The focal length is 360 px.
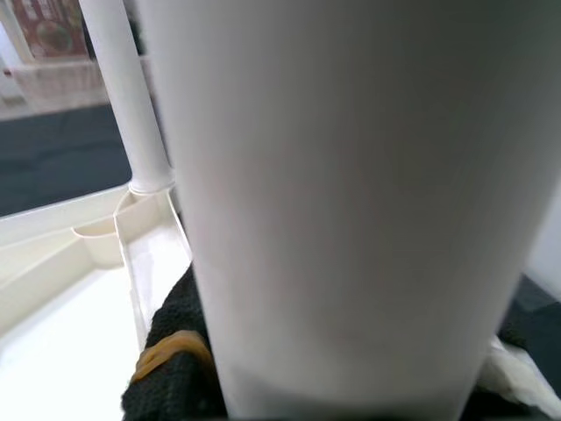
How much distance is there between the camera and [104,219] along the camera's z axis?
0.308m

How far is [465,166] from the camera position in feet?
0.151

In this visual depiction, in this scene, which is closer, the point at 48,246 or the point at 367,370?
the point at 367,370

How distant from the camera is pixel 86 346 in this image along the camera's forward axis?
0.235 meters

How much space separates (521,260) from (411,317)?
0.074 ft

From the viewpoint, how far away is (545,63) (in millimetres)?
43

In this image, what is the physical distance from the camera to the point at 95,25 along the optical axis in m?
0.263

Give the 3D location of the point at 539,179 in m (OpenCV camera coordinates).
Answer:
(0.037, -0.004, 0.050)

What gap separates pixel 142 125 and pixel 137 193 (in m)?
0.062

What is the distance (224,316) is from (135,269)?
0.246m

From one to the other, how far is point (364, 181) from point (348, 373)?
0.038 metres

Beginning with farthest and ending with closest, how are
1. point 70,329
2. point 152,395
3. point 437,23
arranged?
point 70,329 > point 152,395 > point 437,23

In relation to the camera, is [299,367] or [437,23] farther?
[299,367]

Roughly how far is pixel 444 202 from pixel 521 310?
0.250m

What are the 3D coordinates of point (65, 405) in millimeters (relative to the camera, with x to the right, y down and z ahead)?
(-123, 113, 203)

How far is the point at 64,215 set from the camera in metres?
0.321

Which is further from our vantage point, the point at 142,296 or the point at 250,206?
the point at 142,296

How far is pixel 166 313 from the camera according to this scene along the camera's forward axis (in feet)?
0.242

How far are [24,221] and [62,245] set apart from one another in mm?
48

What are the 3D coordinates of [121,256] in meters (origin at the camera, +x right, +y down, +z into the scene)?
(-0.132, 0.041, 0.294)

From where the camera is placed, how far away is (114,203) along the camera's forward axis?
0.333 m

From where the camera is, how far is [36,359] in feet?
0.753

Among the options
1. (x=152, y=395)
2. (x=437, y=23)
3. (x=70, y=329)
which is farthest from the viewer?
(x=70, y=329)
